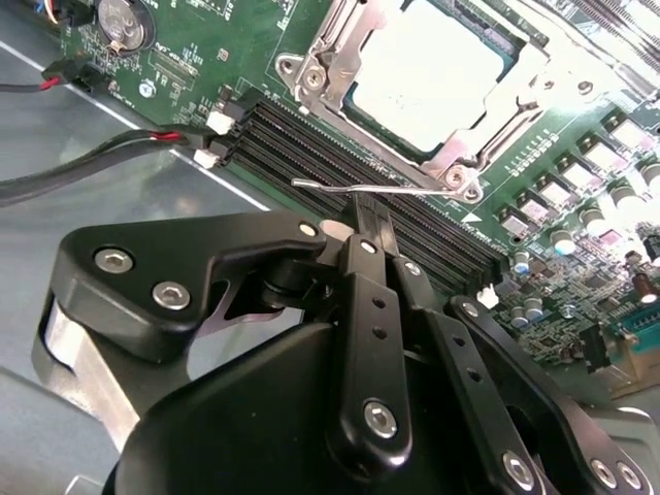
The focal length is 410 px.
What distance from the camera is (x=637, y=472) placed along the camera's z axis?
0.082 metres

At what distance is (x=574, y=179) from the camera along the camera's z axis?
0.154 meters

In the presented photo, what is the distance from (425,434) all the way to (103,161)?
136 mm

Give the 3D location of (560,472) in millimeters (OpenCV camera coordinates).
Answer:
(46, 45, 80)

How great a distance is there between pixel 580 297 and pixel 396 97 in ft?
0.440

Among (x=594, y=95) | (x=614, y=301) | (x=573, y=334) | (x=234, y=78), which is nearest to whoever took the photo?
(x=594, y=95)

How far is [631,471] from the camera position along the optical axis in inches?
3.20

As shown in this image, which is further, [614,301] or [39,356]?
[614,301]

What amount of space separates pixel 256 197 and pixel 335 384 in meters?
0.147

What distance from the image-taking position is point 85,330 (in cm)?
6.9

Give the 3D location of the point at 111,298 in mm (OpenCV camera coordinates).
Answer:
(-36, 9, 66)

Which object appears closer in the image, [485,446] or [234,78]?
[485,446]

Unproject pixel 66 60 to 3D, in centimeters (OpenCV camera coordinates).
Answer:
(-11.3, -7.9, 17.3)

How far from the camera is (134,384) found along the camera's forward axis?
65mm

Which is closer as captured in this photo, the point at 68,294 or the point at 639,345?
the point at 68,294

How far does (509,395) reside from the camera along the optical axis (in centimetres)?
9.9

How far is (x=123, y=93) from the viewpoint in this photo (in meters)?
0.191

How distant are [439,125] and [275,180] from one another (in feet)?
0.268

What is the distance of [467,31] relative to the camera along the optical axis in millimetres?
132

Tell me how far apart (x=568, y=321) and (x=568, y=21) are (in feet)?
0.473

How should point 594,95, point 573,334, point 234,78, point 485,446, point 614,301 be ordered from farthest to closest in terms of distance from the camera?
point 573,334 → point 614,301 → point 234,78 → point 594,95 → point 485,446

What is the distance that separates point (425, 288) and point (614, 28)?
101 millimetres

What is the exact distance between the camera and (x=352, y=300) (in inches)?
3.59
